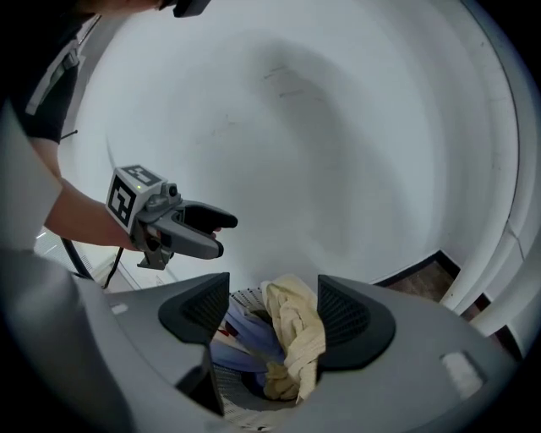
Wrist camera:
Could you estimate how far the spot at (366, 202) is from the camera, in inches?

Close to 14.5 in.

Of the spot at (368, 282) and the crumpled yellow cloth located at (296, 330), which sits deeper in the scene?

Looks like the spot at (368, 282).

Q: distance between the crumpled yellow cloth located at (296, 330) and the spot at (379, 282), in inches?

I'd say 22.7 in.

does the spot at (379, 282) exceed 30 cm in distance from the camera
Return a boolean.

true

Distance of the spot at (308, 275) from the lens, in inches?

I'd estimate 19.9 in.

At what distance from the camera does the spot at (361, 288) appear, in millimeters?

About 56 mm from the camera.

